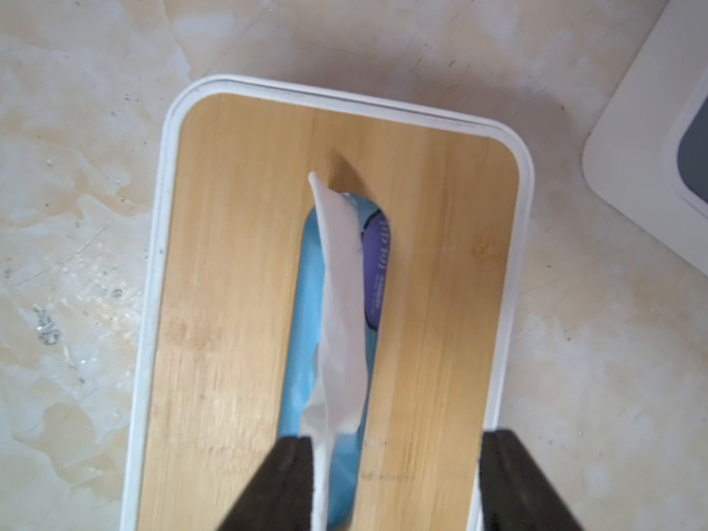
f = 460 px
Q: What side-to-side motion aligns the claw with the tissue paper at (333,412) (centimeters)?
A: My estimate is 1.8 centimeters left.
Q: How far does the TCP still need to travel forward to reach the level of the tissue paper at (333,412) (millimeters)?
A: Approx. 39 millimeters.
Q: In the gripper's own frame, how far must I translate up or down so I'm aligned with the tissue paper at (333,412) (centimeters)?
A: You'd move 2.9 centimeters down.
